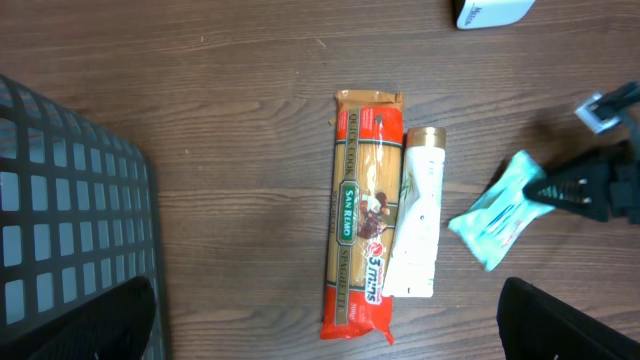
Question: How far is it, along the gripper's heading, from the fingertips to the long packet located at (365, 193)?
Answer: 284 millimetres.

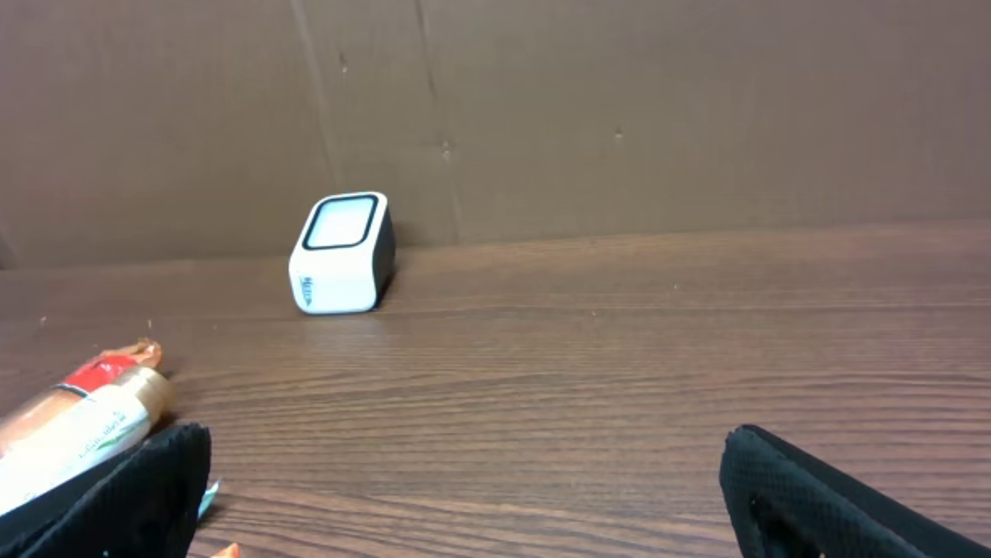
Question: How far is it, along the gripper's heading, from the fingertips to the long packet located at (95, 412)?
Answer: 219 millimetres.

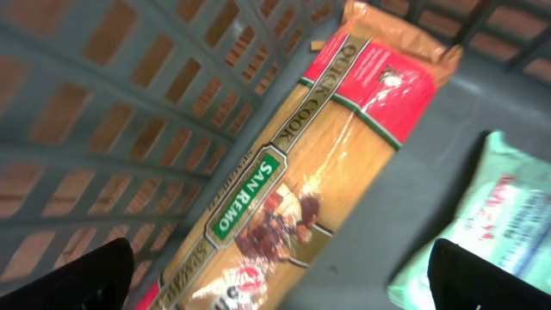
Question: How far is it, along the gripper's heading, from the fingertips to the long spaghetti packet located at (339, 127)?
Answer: 104 millimetres.

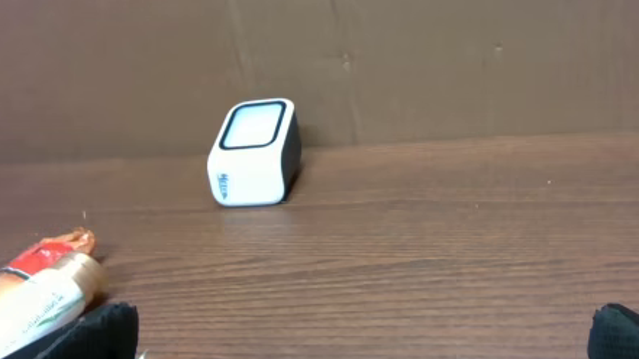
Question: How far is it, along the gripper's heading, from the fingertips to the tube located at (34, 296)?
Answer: 216 millimetres.

